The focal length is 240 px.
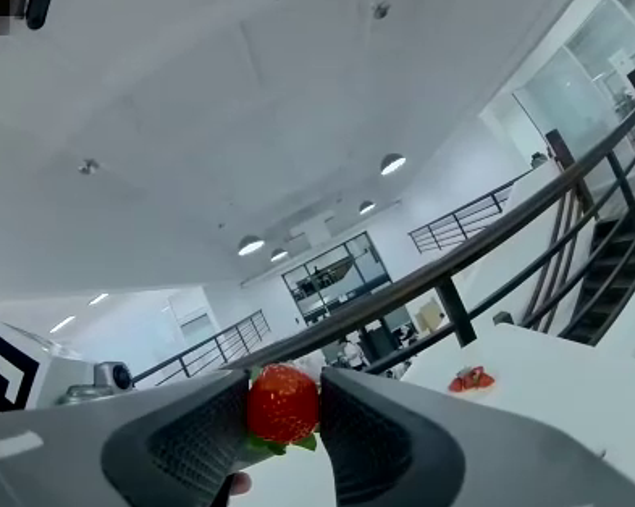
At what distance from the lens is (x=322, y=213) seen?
709.1cm

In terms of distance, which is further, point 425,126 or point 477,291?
point 425,126

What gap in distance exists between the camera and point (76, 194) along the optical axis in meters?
2.148

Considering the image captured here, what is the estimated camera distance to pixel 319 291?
7.959 m

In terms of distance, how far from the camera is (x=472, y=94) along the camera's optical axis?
3.183 meters

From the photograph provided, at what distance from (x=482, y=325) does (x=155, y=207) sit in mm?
4791

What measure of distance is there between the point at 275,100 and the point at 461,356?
3480 millimetres

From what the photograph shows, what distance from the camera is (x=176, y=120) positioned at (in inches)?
94.30

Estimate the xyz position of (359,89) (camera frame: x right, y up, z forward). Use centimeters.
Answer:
(72.6, 263.0, 349.9)

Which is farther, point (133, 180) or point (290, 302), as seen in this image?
point (290, 302)

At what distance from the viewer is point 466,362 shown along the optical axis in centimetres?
60.8

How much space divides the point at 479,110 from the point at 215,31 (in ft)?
12.927

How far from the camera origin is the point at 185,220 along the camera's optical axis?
411.5cm

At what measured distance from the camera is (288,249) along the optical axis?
7331mm

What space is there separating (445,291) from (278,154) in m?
3.792

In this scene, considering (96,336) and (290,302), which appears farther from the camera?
(290,302)

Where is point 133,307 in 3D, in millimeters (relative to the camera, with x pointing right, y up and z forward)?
(-4768, -1449, 5251)
